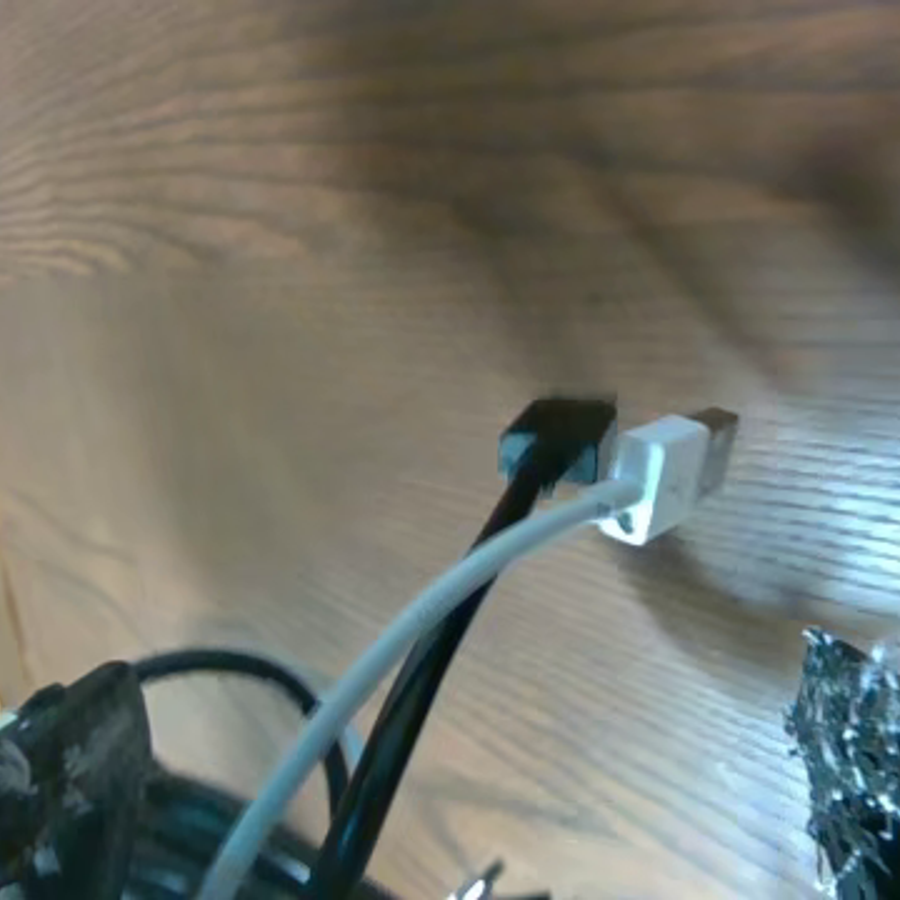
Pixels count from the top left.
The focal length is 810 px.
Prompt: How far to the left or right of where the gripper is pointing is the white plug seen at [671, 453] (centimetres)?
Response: 4.3 centimetres to the right

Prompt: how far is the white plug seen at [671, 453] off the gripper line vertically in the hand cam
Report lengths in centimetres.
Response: 0.4 centimetres up

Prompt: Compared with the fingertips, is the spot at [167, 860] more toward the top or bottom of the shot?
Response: bottom

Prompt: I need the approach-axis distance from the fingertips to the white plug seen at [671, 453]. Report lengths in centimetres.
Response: 7.2 centimetres

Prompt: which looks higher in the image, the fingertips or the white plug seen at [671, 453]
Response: the white plug seen at [671, 453]

